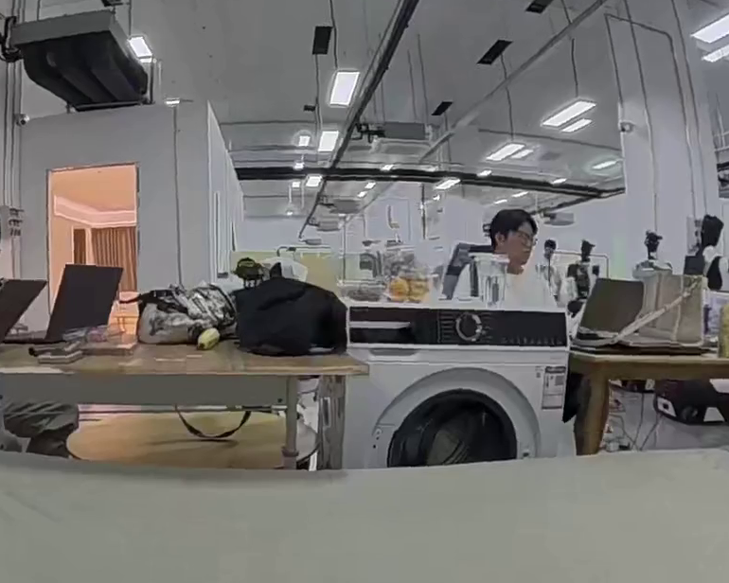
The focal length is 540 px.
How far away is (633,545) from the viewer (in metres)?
0.628

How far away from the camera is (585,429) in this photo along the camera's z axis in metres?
1.403

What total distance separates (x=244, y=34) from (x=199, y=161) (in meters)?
3.086

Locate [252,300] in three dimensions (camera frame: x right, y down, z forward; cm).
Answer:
(-25.7, 1.9, 123.0)

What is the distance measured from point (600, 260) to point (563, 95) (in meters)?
2.774

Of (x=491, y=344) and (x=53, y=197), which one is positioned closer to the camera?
(x=491, y=344)

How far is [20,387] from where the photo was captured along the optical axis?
1059mm

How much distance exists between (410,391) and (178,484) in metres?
0.643

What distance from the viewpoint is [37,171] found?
5437 millimetres

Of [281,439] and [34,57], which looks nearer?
[281,439]

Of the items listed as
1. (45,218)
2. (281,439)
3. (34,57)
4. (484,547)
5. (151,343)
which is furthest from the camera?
(45,218)

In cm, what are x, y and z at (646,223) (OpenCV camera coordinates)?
(350.9, -90.0, 625.6)

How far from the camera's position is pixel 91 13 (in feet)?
14.202

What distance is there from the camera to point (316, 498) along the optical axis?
0.778m

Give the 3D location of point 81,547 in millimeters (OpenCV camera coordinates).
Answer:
(-315, 298, 511)

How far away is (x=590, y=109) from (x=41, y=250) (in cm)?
770.6

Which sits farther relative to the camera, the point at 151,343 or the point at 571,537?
the point at 151,343

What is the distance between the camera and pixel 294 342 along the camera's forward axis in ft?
3.786

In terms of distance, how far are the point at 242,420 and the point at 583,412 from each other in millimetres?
985

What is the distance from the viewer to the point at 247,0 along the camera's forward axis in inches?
280.44

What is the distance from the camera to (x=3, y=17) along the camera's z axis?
439.5 centimetres

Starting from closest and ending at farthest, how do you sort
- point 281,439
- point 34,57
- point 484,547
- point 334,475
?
point 484,547, point 334,475, point 281,439, point 34,57

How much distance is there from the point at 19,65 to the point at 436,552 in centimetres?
693.4
